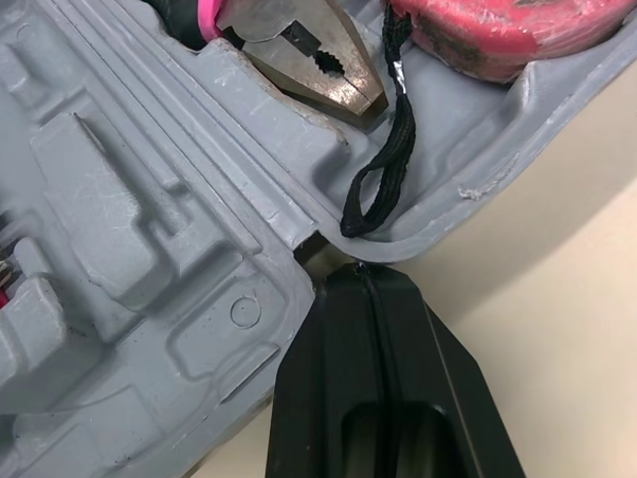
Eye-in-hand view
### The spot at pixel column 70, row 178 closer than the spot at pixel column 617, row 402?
No.

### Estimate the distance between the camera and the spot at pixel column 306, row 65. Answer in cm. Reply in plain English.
Estimated at 10.7 cm.

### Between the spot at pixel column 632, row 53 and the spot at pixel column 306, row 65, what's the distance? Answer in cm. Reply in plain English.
Looks like 7.2 cm.

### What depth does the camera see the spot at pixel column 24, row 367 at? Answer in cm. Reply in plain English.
Somewhere near 10.1 cm.

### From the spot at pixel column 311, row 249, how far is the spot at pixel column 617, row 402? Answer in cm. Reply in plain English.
7.7 cm or so.

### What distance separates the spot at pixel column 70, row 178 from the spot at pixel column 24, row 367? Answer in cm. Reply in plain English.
roughly 5.1 cm

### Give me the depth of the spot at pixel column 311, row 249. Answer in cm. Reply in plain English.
I'd estimate 9.3 cm.

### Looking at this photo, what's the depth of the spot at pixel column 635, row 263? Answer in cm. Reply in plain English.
Somewhere near 10.0 cm.

